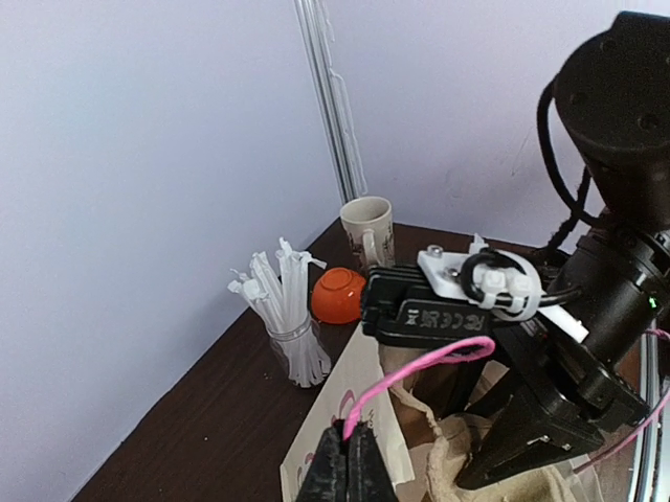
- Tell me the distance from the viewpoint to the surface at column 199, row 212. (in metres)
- approx. 0.568 m
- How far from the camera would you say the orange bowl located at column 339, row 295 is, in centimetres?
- approx. 59.3 cm
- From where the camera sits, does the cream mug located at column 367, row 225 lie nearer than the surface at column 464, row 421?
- nope
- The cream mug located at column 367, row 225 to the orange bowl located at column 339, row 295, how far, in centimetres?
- approx. 12.7 cm
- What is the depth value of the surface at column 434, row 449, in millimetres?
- approx. 157 mm
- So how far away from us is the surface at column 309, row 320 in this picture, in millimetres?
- approx. 451 mm
